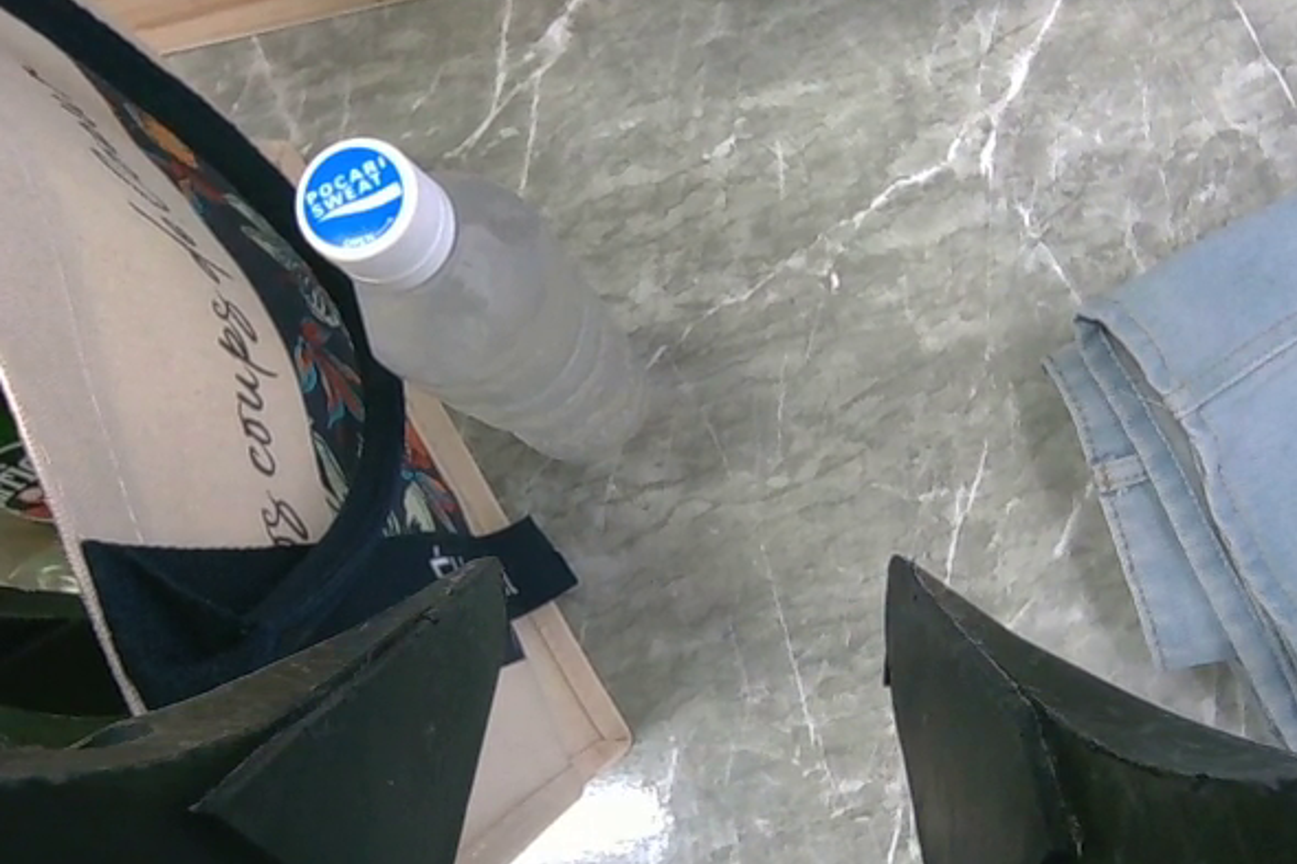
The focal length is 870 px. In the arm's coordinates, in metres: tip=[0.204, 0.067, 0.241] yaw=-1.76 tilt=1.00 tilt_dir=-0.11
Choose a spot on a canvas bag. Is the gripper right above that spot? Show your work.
Canvas bag: at (139, 328)
Going straight down, the gripper lands at: (773, 583)
Offset right in the picture ≈ -0.118 m
Offset up in the picture ≈ 0.052 m
Picture right, in the arm's axes = (cos(yaw), sin(yaw)) = (cos(-1.76), sin(-1.76)) = (-0.188, -0.982)
Picture up, in the arm's axes = (-sin(yaw), cos(yaw)) = (0.982, -0.188)
Move = offset right × picture right + offset up × picture up = -0.118 × (-0.188, -0.982) + 0.052 × (0.982, -0.188) = (0.073, 0.106) m
Goal = tip + move = (0.204, 0.067) + (0.073, 0.106) = (0.277, 0.173) m
Distance to move = √(0.073² + 0.106²) = 0.129 m
Lined up (within 0.02 m)? 0.129 ≥ 0.02, so no
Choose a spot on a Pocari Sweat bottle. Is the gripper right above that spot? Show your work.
Pocari Sweat bottle: at (480, 315)
Going straight down, the gripper lands at: (773, 583)
Offset right in the picture ≈ -0.068 m
Offset up in the picture ≈ 0.072 m
Picture right, in the arm's axes = (cos(yaw), sin(yaw)) = (cos(-1.76), sin(-1.76)) = (-0.188, -0.982)
Picture up, in the arm's axes = (-sin(yaw), cos(yaw)) = (0.982, -0.188)
Move = offset right × picture right + offset up × picture up = -0.068 × (-0.188, -0.982) + 0.072 × (0.982, -0.188) = (0.083, 0.053) m
Goal = tip + move = (0.204, 0.067) + (0.083, 0.053) = (0.287, 0.120) m
Distance to move = √(0.083² + 0.053²) = 0.098 m
Lined up (within 0.02 m)? 0.098 ≥ 0.02, so no
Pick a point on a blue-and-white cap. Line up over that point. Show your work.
Blue-and-white cap: at (374, 212)
Going straight down, the gripper lands at: (773, 583)
Offset right in the picture ≈ -0.077 m
Offset up in the picture ≈ 0.083 m
Picture right, in the arm's axes = (cos(yaw), sin(yaw)) = (cos(-1.76), sin(-1.76)) = (-0.188, -0.982)
Picture up, in the arm's axes = (-sin(yaw), cos(yaw)) = (0.982, -0.188)
Move = offset right × picture right + offset up × picture up = -0.077 × (-0.188, -0.982) + 0.083 × (0.982, -0.188) = (0.096, 0.060) m
Goal = tip + move = (0.204, 0.067) + (0.096, 0.060) = (0.300, 0.127) m
Distance to move = √(0.096² + 0.060²) = 0.113 m
Lined up to begin with (within 0.02 m)? 0.113 ≥ 0.02, so no
